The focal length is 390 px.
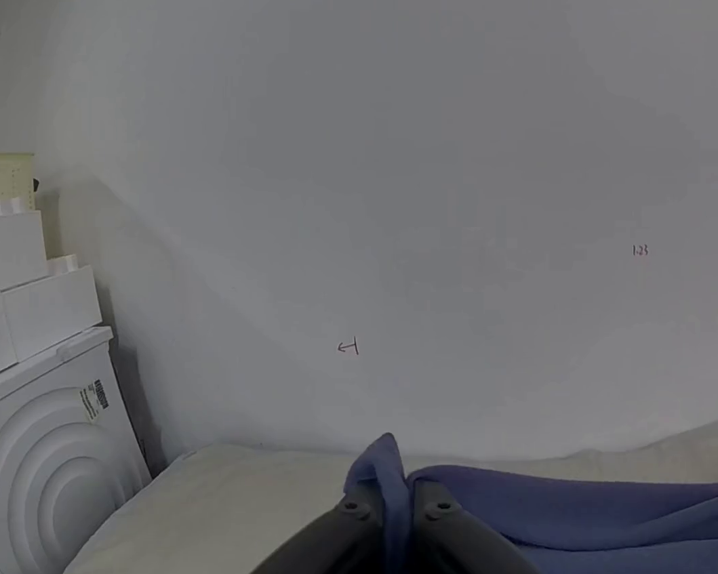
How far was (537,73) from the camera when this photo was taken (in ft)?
2.11

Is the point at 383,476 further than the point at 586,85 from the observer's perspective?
No

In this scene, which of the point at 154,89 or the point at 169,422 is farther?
the point at 169,422

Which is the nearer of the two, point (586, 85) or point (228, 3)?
point (586, 85)

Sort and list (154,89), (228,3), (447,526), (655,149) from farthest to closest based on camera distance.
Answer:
(154,89) → (228,3) → (655,149) → (447,526)

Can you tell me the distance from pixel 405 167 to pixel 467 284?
26.3cm

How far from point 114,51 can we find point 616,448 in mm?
1686

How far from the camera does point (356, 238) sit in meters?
0.78

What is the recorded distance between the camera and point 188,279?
2.892ft

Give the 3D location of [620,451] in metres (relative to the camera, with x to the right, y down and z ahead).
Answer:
(0.624, 0.393, 0.724)

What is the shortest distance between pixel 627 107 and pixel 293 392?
3.210 feet

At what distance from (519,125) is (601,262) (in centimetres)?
32.7

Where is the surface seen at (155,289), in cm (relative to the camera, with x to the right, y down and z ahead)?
(-52.2, -0.2, 90.8)

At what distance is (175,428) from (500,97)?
115.8 cm

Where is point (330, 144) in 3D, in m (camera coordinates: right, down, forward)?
(-0.061, -0.291, 0.752)

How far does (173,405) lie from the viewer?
3.167 ft

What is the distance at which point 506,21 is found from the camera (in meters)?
0.63

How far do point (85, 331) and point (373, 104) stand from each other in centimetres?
84.4

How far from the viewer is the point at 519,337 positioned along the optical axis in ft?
2.46

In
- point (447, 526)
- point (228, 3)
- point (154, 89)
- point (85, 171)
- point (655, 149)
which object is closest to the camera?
point (447, 526)

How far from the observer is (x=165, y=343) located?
36.65 inches

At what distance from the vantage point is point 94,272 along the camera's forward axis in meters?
0.94

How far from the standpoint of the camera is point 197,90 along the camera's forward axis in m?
0.79
